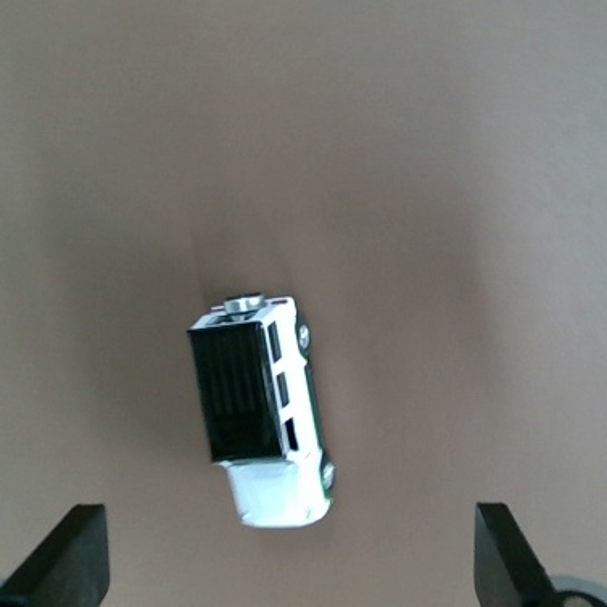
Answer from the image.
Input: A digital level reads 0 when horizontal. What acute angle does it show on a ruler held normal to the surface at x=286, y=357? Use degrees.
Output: approx. 7°
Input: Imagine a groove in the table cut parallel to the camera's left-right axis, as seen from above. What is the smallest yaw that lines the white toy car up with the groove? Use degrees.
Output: approx. 81°
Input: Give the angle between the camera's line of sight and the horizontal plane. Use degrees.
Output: approx. 70°
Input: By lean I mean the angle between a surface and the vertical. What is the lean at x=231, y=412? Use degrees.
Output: approx. 89°
